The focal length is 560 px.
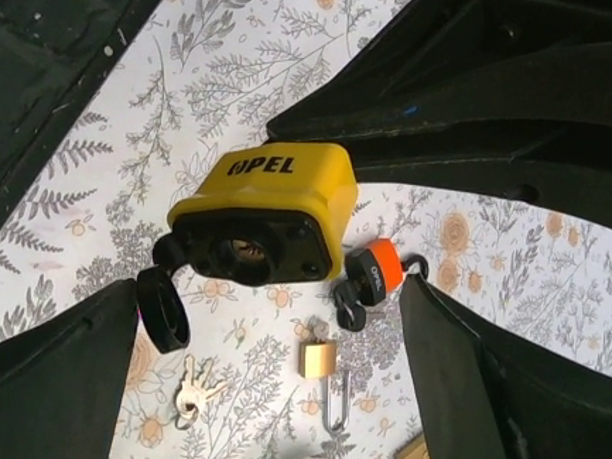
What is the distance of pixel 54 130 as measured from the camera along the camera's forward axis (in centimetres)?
33.7

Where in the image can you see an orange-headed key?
[376,271]

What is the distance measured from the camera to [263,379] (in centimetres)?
42.3

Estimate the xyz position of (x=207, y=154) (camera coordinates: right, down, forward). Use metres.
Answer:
(-0.071, -0.054, 0.393)

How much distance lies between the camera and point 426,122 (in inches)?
6.43

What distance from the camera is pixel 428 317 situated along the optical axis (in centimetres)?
12.3

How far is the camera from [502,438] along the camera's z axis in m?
0.085

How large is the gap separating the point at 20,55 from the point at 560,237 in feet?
1.846

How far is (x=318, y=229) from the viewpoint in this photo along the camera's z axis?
5.56 inches

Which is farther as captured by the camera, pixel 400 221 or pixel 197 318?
pixel 400 221

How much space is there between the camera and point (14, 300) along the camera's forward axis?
1.065 feet

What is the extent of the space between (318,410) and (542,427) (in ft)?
1.303

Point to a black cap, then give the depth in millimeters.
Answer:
[163, 307], 138 millimeters

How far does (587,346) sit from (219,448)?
1.541 ft

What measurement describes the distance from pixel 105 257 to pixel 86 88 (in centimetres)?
11.0

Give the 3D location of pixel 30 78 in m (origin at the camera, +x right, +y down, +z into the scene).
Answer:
(-0.170, -0.093, 0.329)

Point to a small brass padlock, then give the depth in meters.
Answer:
[318, 360], 0.435 meters

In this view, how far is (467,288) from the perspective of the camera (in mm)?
548

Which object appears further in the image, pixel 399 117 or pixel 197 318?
pixel 197 318
